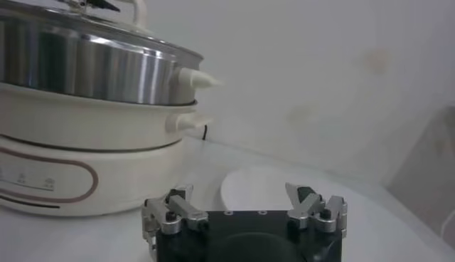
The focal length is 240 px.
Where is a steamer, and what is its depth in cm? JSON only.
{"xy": [92, 72], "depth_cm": 23.5}
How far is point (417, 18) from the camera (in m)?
0.577
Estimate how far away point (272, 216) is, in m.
0.159
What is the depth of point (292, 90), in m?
0.654
